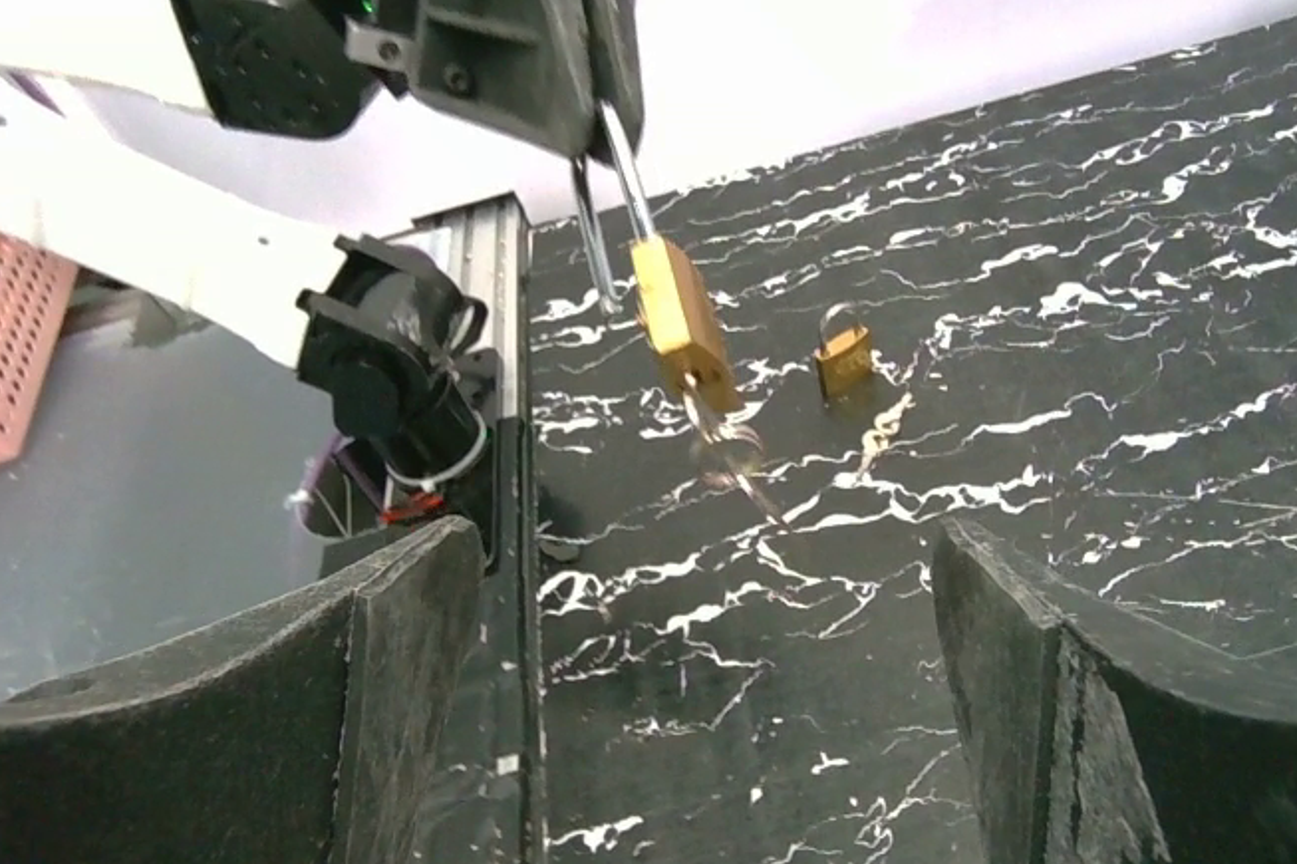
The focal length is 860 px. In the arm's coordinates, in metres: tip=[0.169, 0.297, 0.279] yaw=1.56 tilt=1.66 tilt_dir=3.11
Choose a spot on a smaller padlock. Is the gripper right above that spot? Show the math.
Smaller padlock: pixel (845, 360)
Spot straight below the gripper: below the picture
Error right in the picture ≈ 0.029 m
Error up in the picture ≈ 0.303 m
Picture right, in the arm's axes = (cos(yaw), sin(yaw)) = (cos(1.56), sin(1.56)) = (0.011, 1.000)
Picture up, in the arm's axes = (-sin(yaw), cos(yaw)) = (-1.000, 0.011)
Move = error right · picture right + error up · picture up = 0.029 · (0.011, 1.000) + 0.303 · (-1.000, 0.011) = (-0.303, 0.032) m
Target = tip + move = (0.169, 0.297) + (-0.303, 0.032) = (-0.134, 0.329) m
Distance to move = √((-0.303)² + 0.032²) = 0.305 m
Lined up (within 0.02 m)? 0.305 ≥ 0.02, so no
